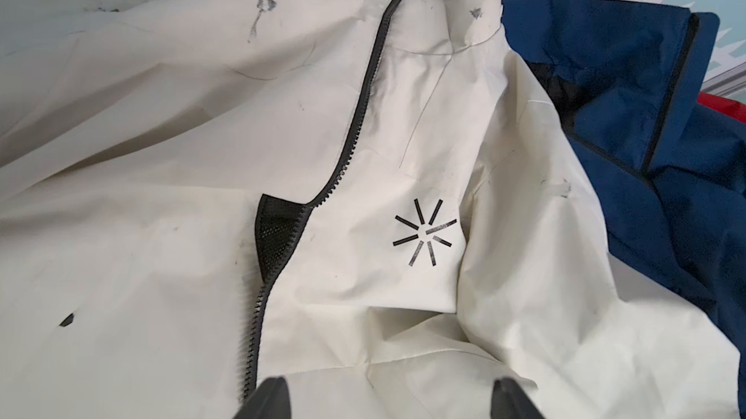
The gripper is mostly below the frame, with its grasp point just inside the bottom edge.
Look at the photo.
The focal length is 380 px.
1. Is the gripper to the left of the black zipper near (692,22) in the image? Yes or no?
yes
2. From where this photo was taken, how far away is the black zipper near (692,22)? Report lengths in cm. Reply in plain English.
The distance between the camera and the black zipper near (692,22) comes out to 34.1 cm.
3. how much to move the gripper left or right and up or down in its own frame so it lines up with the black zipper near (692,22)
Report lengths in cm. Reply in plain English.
The sideways and vertical offset from the gripper's axis to the black zipper near (692,22) is 27.5 cm to the right and 5.9 cm up.
